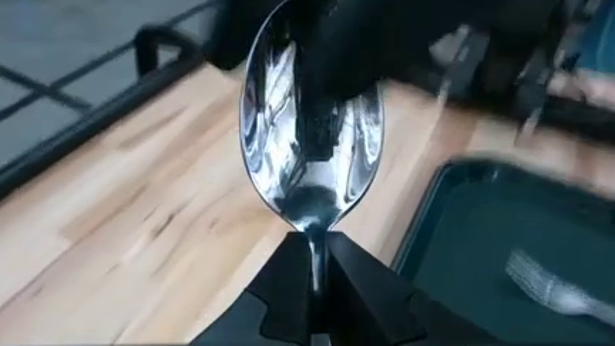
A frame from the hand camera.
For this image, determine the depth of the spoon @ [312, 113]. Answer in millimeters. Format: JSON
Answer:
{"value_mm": 107}
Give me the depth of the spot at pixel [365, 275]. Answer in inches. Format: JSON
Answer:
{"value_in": 3.2}
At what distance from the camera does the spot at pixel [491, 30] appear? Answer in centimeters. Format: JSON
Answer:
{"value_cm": 56.3}
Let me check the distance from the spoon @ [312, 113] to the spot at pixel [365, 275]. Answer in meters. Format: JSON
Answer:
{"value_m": 0.042}
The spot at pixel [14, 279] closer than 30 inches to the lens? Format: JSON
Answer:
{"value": true}
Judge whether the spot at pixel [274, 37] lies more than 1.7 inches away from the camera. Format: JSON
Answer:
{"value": true}
